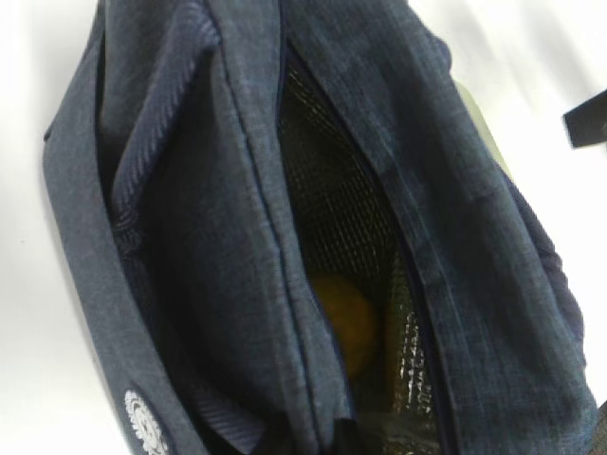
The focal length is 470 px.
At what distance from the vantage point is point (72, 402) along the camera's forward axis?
10.57 inches

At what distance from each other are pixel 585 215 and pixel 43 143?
1.534 ft

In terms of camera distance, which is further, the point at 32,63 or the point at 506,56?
the point at 506,56

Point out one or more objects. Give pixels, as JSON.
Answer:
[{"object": "yellow-orange pear", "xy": [346, 317]}]

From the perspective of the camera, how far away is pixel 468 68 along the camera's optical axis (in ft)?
1.435

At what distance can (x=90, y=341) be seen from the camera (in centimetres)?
27.8

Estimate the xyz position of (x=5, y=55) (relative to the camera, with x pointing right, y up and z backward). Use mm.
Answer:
(-187, 98, -294)

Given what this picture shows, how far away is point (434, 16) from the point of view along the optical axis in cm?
43.4

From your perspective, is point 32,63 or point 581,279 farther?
point 581,279

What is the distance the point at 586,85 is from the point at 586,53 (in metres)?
0.041

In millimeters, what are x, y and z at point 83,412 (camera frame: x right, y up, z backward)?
(-126, -115, -269)

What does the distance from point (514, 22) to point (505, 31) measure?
0.062 ft

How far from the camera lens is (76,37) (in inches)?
12.26

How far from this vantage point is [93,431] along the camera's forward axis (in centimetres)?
26.9

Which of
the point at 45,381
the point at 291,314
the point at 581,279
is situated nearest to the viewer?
the point at 291,314

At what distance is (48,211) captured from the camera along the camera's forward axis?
28.3cm

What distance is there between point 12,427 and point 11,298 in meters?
0.070

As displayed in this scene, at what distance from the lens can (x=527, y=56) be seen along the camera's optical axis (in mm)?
473
